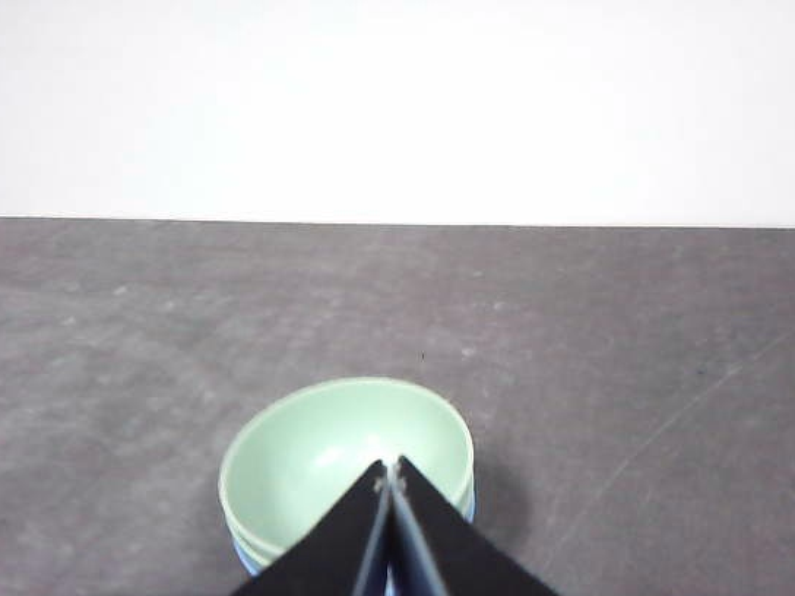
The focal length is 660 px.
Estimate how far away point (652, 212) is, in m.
0.75
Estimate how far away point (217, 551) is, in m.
0.42
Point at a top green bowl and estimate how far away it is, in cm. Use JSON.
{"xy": [336, 449], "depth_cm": 41.8}
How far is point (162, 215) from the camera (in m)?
0.91
